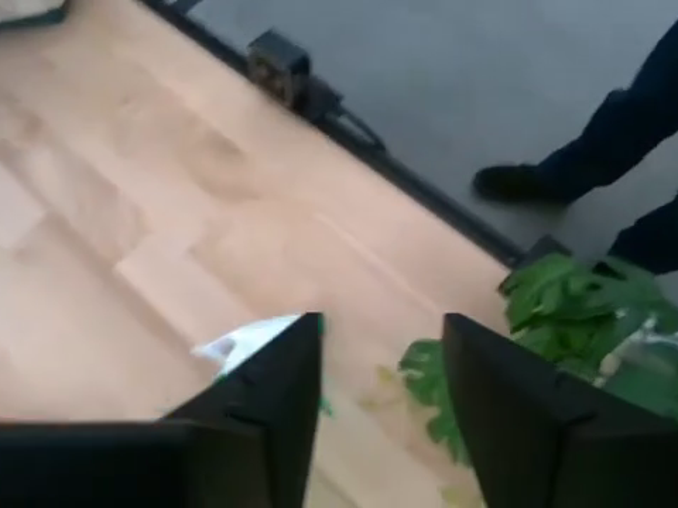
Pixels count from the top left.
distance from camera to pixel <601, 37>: 1.48m
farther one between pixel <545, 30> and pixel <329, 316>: pixel <545, 30>
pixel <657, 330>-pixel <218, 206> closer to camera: pixel <657, 330>
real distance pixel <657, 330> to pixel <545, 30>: 1.58m
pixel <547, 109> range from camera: 1.38m
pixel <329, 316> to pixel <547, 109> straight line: 1.31m
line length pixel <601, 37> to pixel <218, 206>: 1.60m
